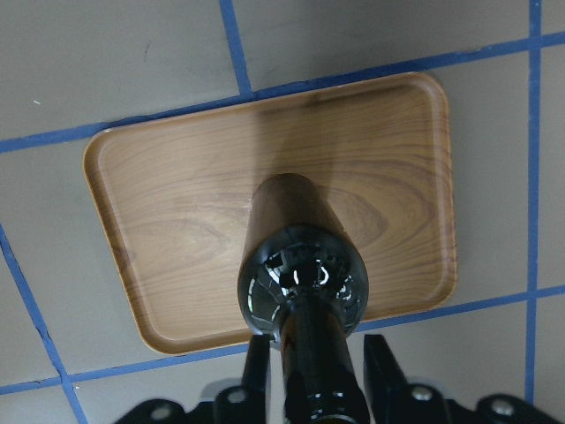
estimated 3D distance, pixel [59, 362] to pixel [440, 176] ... 42 cm
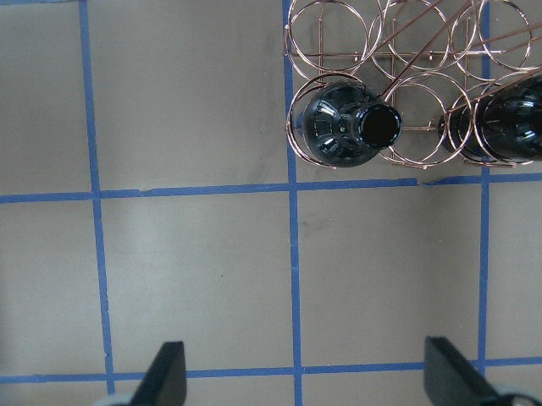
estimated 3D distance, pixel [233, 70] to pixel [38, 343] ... 43 cm
